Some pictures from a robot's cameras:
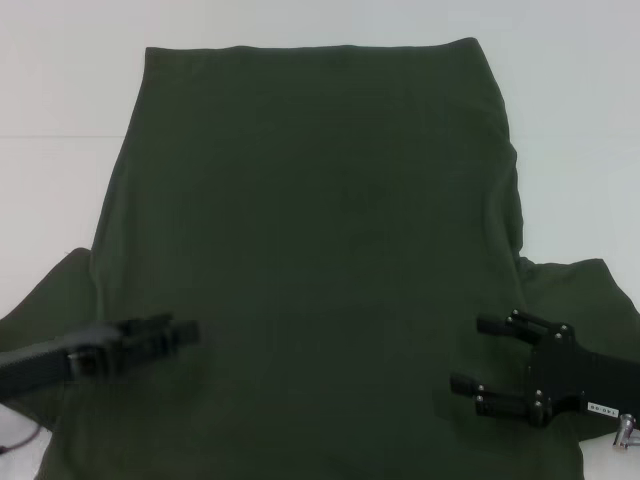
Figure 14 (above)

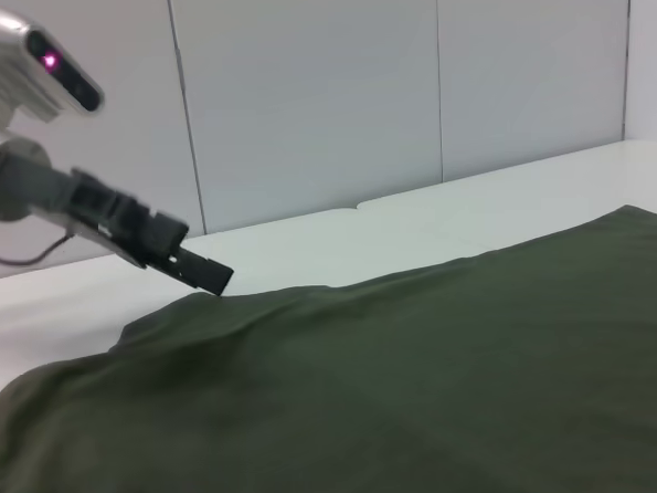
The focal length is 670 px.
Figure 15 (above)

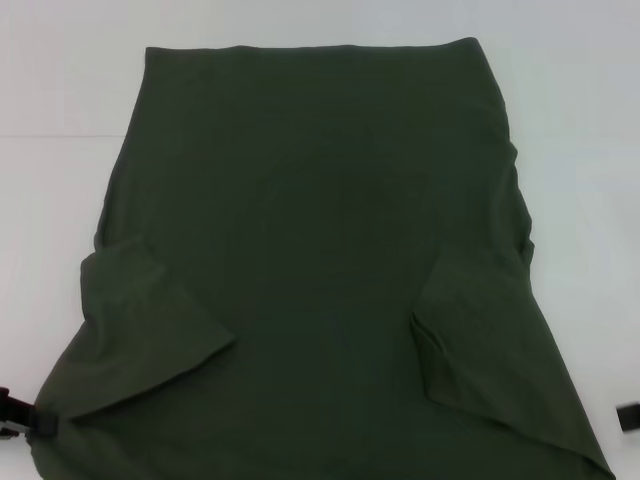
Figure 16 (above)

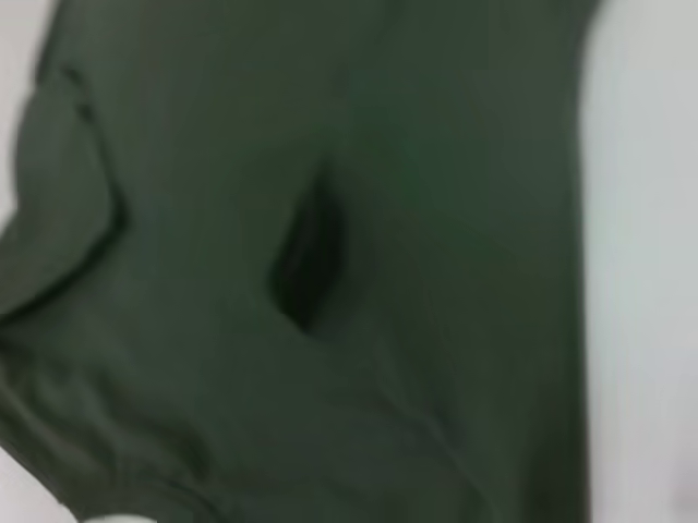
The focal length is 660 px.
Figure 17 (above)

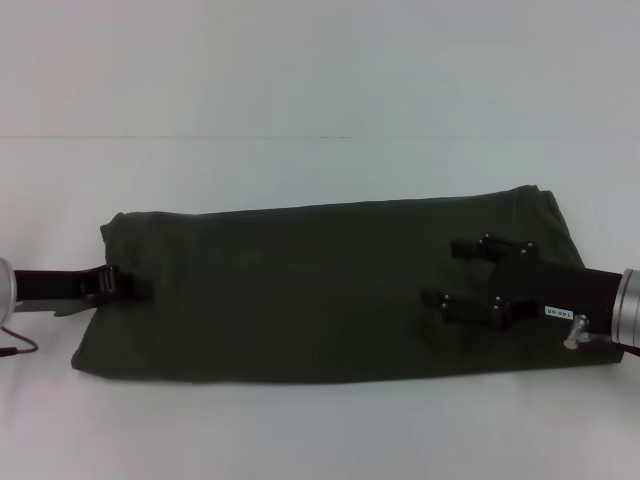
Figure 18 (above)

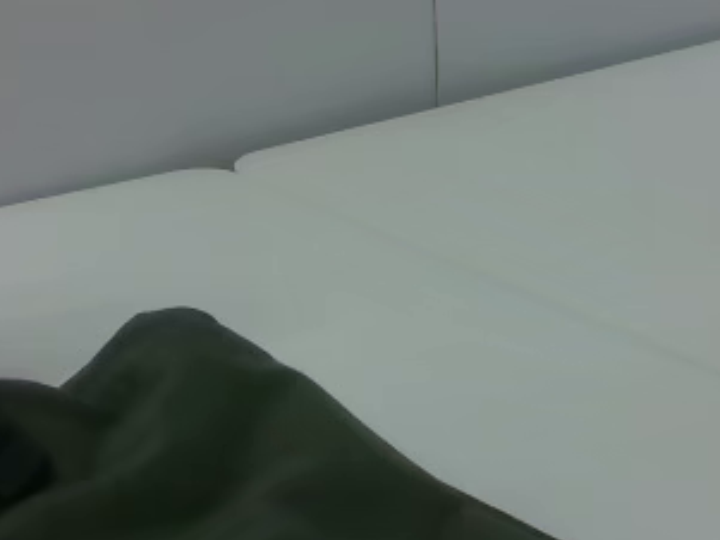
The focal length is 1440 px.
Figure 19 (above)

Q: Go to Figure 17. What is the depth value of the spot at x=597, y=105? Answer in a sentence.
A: The camera is 26.5 cm from the spot at x=597, y=105.
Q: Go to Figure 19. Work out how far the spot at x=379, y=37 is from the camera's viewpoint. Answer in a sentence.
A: I'd estimate 94.9 cm.
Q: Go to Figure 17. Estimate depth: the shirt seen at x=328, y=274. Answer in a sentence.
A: The camera is 34.0 cm from the shirt seen at x=328, y=274.
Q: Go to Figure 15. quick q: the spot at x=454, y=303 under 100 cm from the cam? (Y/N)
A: Y.
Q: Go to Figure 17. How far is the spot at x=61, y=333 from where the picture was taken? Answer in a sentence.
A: I'd estimate 50.1 cm.
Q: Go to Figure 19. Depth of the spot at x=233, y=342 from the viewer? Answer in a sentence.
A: The camera is 59.5 cm from the spot at x=233, y=342.
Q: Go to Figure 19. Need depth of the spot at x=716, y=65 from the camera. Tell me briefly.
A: Close to 104.7 cm.
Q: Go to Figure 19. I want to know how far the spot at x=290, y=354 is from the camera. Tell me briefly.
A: Looks like 60.3 cm.
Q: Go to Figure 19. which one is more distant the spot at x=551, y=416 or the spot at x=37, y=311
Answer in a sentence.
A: The spot at x=37, y=311 sits farther back.
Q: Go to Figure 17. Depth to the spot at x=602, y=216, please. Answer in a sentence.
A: I'd say 25.7 cm.
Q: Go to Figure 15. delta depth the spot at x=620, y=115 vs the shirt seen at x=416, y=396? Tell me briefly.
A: Roughly 76.9 cm.
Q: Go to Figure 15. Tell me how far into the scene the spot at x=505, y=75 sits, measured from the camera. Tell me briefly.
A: Looks like 104.8 cm.
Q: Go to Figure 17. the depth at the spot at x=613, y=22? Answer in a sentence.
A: I'd estimate 26.6 cm.
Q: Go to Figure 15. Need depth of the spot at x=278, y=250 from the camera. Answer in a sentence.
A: That's 77.1 cm.
